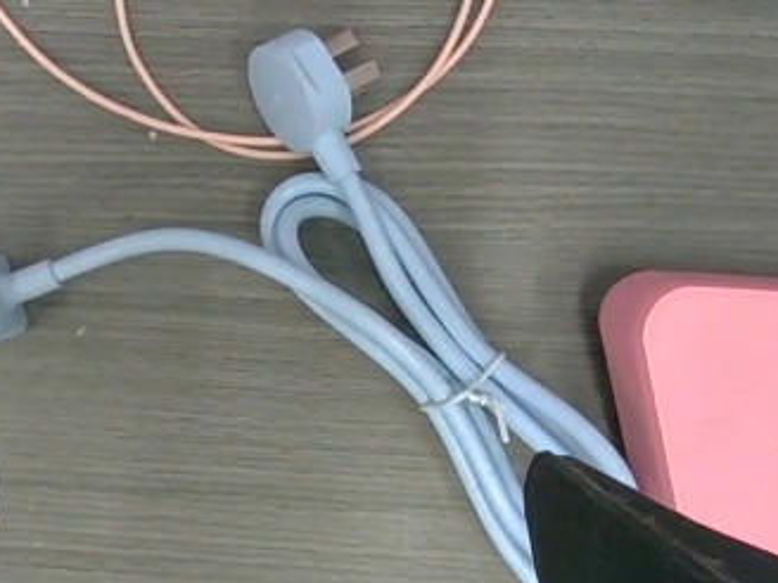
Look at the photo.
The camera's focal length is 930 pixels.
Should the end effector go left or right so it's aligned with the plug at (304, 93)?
right
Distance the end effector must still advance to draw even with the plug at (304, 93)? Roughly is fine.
0.16 meters
